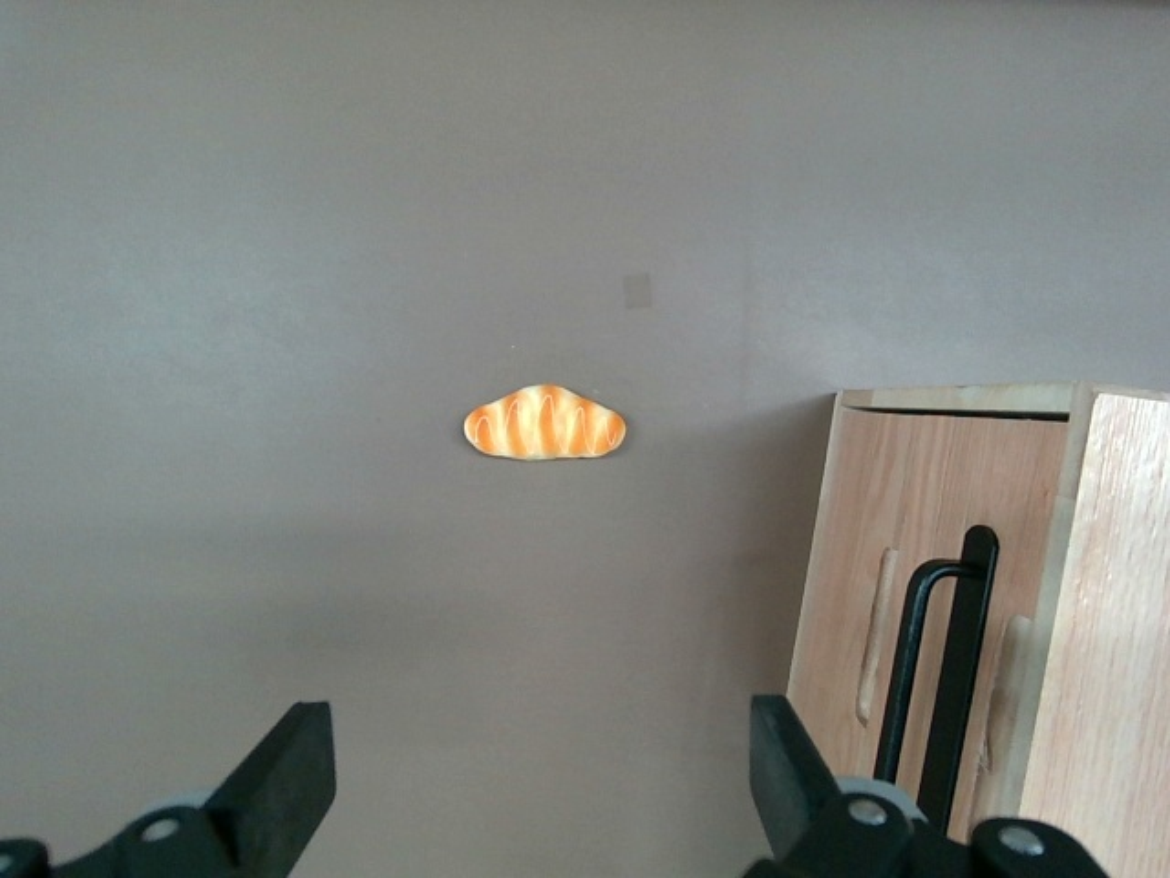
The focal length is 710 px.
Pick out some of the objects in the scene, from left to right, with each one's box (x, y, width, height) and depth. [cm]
- orange bread: [464, 384, 161, 77]; 58.6 cm
- wooden cabinet: [788, 384, 382, 492]; 30.6 cm

